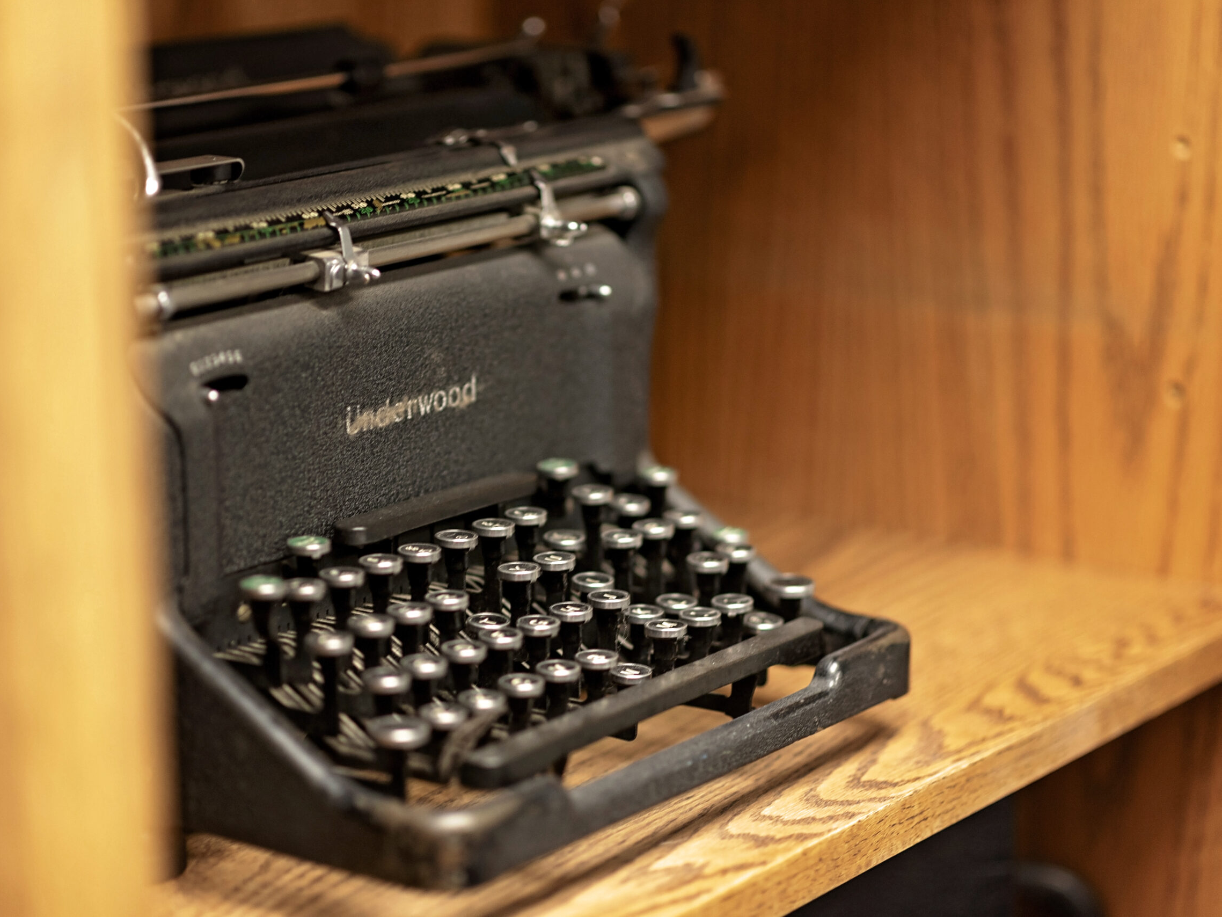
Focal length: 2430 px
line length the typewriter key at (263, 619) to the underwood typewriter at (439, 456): 14.9 centimetres
